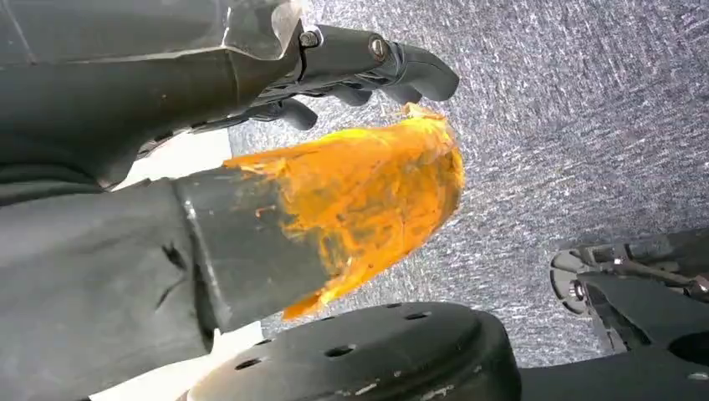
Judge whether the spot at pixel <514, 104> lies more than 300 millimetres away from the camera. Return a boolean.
True

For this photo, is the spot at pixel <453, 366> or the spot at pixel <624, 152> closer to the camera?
The spot at pixel <453, 366>

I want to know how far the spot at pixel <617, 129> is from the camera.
389 millimetres

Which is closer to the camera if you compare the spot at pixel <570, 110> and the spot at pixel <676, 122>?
The spot at pixel <676, 122>

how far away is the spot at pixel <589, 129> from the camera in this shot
406 millimetres

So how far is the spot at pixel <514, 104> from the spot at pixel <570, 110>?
67 millimetres

